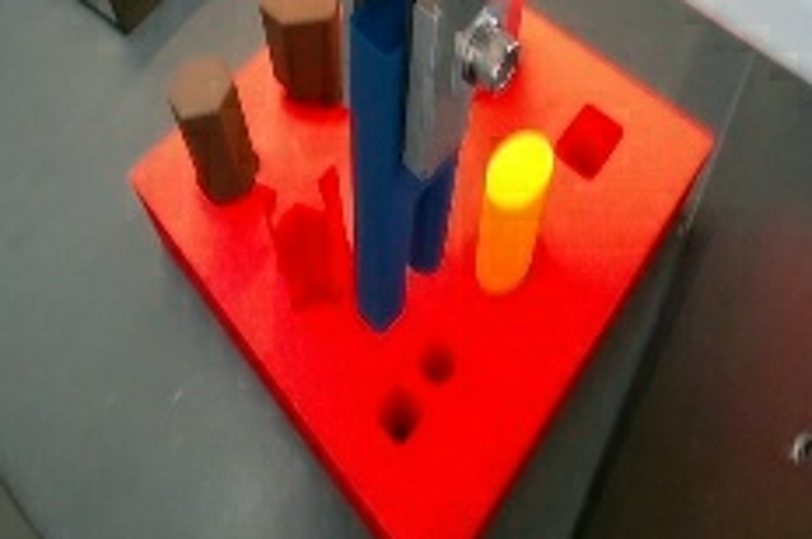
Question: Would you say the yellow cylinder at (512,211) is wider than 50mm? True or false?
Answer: False.

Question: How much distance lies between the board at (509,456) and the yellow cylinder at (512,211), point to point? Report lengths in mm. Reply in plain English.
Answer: The real-world distance between the board at (509,456) and the yellow cylinder at (512,211) is approximately 76mm.

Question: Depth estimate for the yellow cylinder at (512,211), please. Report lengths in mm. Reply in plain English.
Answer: In this image, the depth of the yellow cylinder at (512,211) is roughly 221mm.

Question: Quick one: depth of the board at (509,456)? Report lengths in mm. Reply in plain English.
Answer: The scene depth at the board at (509,456) is 226mm.

